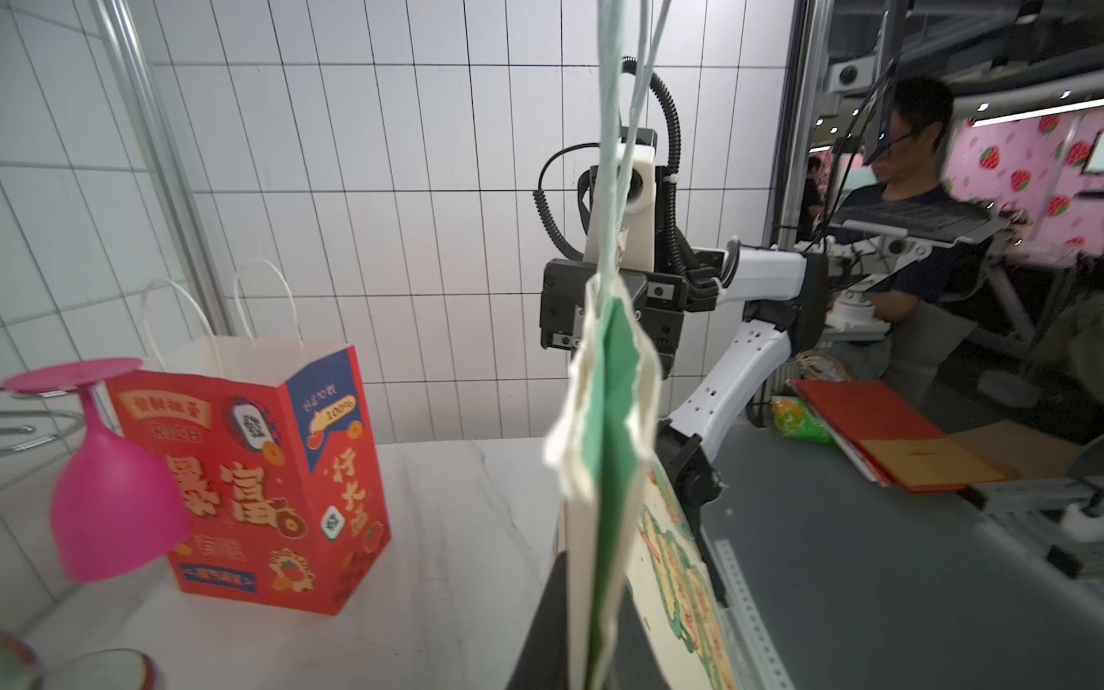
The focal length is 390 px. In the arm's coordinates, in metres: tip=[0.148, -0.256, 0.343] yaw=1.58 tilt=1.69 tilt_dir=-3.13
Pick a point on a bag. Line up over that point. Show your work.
Bag: pixel (250, 413)
Where the gripper would land: (572, 566)
Error right in the picture ~ -0.304 m
Error up in the picture ~ 0.247 m
Picture right, in the arm's axes = (cos(yaw), sin(yaw)) = (cos(1.58), sin(1.58)) = (-0.009, 1.000)
Picture up, in the arm's axes = (-sin(yaw), cos(yaw)) = (-1.000, -0.009)
Move = error right * picture right + error up * picture up = -0.304 * (-0.009, 1.000) + 0.247 * (-1.000, -0.009) = (-0.244, -0.306) m
Goal = tip + move = (0.148, -0.256) + (-0.244, -0.306) = (-0.096, -0.562) m
Distance to move = sqrt((-0.244)**2 + (-0.306)**2) = 0.391 m
Lined up before moving (within 0.02 m)? 0.391 >= 0.02, so no
